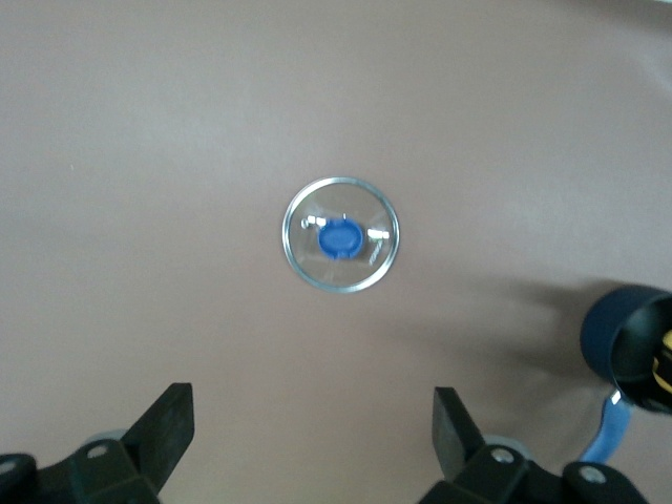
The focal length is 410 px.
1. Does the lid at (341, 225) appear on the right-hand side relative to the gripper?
Yep
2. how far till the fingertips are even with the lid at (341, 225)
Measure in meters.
Around 0.397 meters to go.
